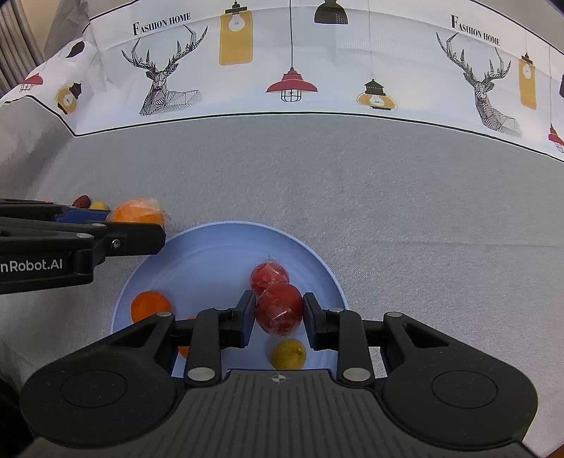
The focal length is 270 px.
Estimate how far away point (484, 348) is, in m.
0.175
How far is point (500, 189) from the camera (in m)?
0.265
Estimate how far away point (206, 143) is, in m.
0.335
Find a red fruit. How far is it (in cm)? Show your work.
Location: (269, 272)
Endpoints: (250, 284), (284, 268)
Size in pixels = sqrt((284 - 250)**2 + (284 - 268)**2) = 38 px
True size ~ 2.9 cm
Depth = focal length * true size / size in pixels = 270 * 2.9 / 38 = 20.6 cm
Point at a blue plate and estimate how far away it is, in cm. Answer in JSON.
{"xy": [202, 269], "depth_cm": 23.3}
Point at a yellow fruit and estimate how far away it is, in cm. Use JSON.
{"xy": [288, 355], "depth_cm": 17.6}
